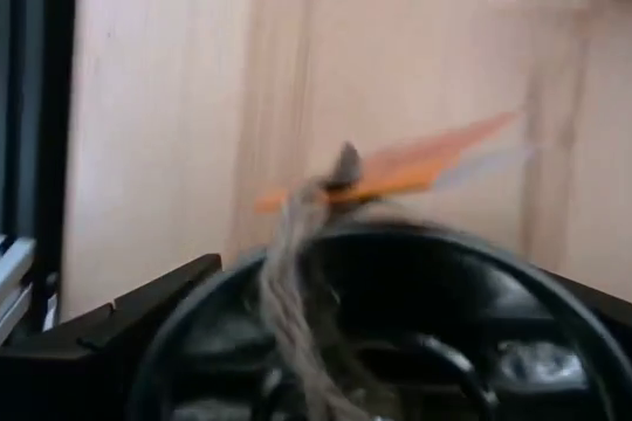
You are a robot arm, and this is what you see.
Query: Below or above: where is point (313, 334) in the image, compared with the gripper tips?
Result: below
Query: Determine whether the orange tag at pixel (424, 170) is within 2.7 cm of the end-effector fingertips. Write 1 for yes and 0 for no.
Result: 0
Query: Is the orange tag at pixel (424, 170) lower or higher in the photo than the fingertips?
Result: higher
